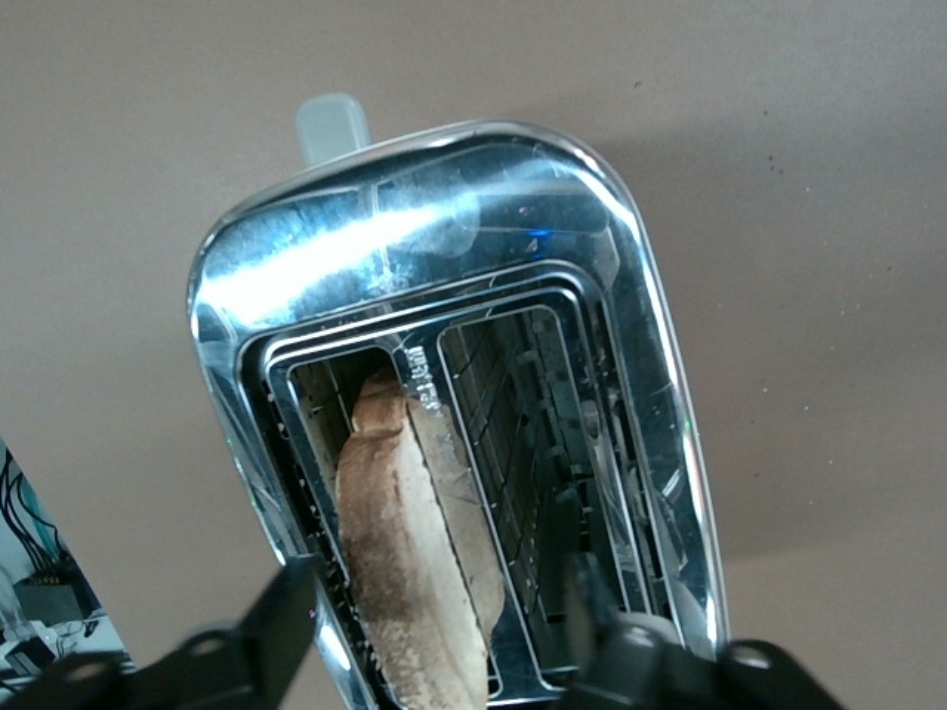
Q: Fingertips: closer than 6.7 inches to the toaster at column 444, row 222? Return a boolean.
A: true
